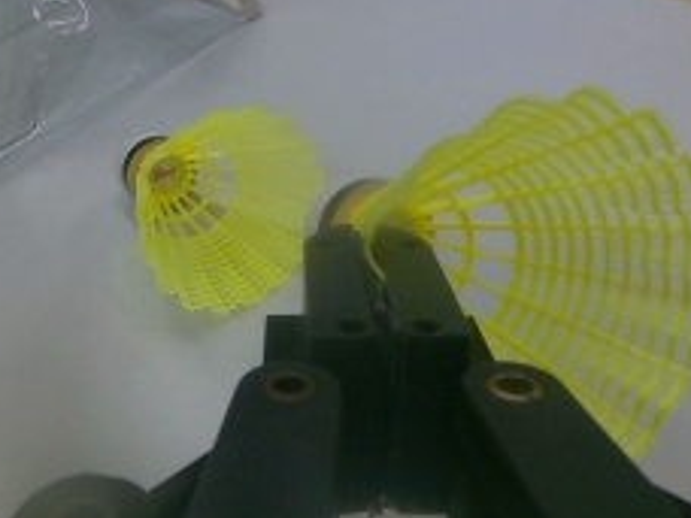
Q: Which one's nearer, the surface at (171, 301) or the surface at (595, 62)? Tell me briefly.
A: The surface at (171, 301) is closer to the camera.
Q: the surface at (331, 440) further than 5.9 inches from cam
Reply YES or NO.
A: NO
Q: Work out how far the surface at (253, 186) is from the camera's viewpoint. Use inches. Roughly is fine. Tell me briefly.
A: The camera is 9 inches from the surface at (253, 186).
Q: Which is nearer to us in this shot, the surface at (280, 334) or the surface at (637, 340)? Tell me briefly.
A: The surface at (280, 334).
